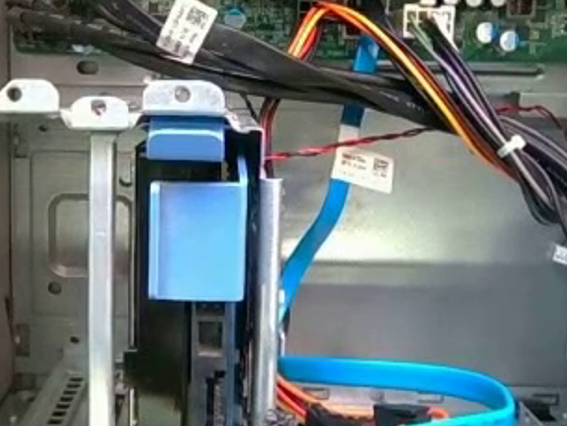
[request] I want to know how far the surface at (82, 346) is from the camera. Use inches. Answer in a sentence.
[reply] Its depth is about 12.6 in.
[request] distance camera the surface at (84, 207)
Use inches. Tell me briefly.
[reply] About 12.2 in.
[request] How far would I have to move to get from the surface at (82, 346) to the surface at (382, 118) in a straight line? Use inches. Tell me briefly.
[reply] Looks like 6.4 in.
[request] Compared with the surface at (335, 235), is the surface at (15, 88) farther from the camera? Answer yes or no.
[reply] no
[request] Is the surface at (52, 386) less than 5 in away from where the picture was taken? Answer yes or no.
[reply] no
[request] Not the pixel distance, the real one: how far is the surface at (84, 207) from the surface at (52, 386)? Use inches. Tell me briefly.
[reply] Somewhere around 2.9 in.
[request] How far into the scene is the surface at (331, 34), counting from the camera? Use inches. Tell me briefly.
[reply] 11.4 in, roughly.
